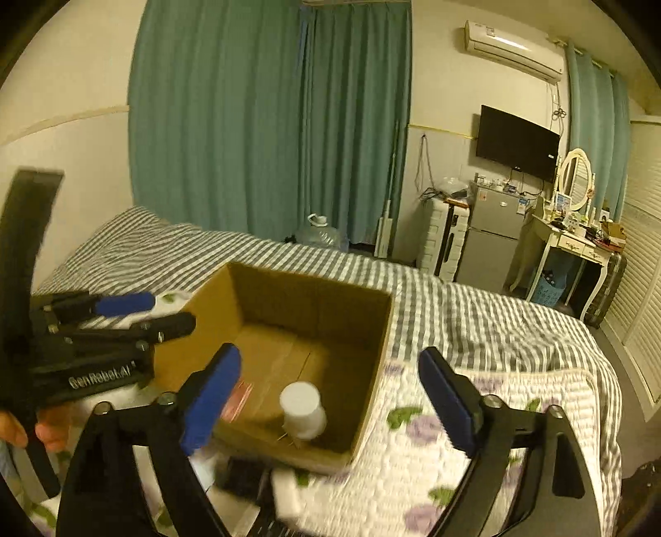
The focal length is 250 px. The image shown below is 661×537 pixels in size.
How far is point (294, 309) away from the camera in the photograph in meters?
0.336

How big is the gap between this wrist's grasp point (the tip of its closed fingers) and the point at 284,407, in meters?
0.094

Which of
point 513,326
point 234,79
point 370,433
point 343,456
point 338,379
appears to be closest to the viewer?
point 343,456

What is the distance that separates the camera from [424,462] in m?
0.213

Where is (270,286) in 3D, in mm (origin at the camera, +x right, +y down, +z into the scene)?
(-77, 12, 322)

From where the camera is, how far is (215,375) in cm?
9.1

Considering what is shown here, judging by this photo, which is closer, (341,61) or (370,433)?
(370,433)

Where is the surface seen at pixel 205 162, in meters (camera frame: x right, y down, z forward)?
(-0.669, -0.617, 1.150)

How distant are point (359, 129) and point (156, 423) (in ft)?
7.298

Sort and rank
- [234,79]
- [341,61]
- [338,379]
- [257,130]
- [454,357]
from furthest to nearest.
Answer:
[341,61] → [257,130] → [234,79] → [454,357] → [338,379]

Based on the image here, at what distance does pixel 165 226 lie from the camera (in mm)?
717

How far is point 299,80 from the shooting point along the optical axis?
1.719m

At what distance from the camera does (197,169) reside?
111.3 cm

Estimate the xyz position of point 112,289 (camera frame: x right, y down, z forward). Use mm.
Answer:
(-398, 21, 337)

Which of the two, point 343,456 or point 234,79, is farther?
point 234,79

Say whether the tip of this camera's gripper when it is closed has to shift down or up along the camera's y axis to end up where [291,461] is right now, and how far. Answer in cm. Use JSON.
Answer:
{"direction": "down", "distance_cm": 12.2}

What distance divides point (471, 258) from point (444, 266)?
21.3 centimetres

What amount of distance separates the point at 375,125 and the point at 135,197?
1825 millimetres

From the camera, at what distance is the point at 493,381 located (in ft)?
0.902

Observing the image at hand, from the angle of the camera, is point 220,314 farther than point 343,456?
Yes

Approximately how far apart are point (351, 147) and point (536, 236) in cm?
168.5

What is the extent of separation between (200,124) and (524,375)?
152.7cm

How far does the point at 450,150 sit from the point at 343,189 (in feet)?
3.237

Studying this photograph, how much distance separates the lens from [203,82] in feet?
2.981

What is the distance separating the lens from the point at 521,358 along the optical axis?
0.940ft

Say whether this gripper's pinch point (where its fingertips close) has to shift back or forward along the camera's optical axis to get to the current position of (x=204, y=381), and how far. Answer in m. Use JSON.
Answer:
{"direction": "back", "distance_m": 0.045}

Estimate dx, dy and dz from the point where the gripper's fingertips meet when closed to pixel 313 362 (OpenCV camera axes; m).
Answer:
(-0.023, 0.076, 0.197)
